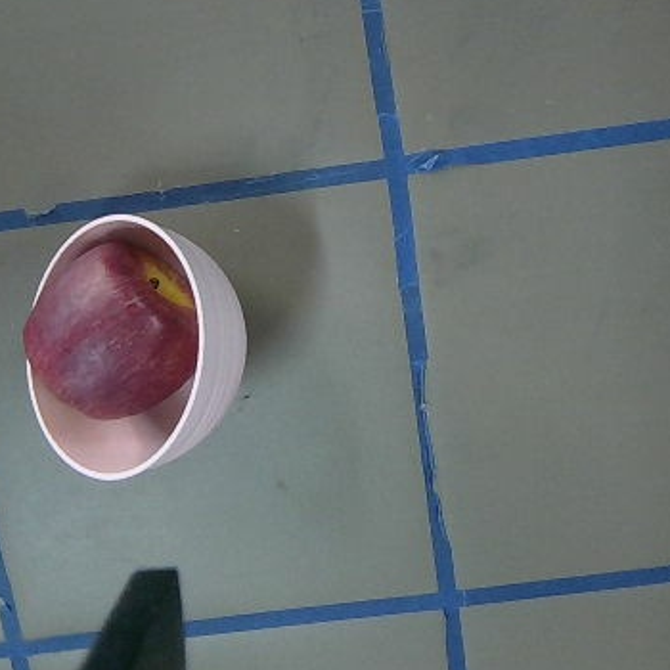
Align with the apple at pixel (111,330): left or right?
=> It's left for the apple at pixel (111,330).
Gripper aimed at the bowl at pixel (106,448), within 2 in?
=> nope
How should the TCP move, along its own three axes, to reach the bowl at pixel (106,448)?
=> It's 14.3 cm to the left, 5.5 cm down and 25.0 cm forward in the gripper's frame.
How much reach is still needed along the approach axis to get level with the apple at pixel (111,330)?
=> Estimated 23.0 cm.
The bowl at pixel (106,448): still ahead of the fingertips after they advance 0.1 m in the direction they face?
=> yep
